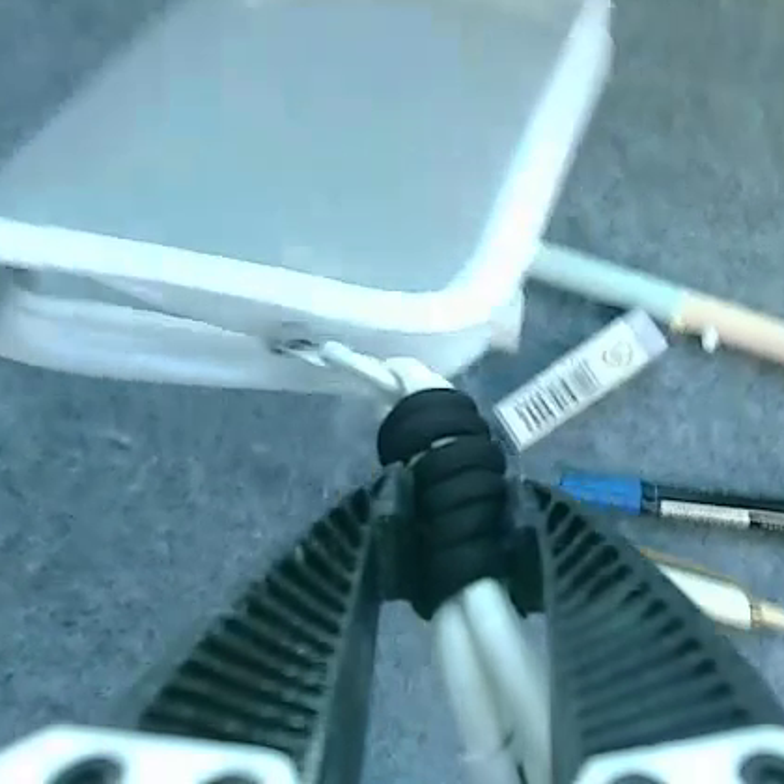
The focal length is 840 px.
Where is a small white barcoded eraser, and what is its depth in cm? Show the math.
Location: (630, 344)
Edge pixels: (505, 430), (656, 326)
Apparent size = sqrt((656 - 505)^2 + (430 - 326)^2) = 183 px
True size: about 6.0 cm
Depth = focal length * true size / apparent size = 840 * 6.0 / 183 = 27.5 cm
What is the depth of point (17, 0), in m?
0.32
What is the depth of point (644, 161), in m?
0.31
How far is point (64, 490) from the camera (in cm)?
26.6
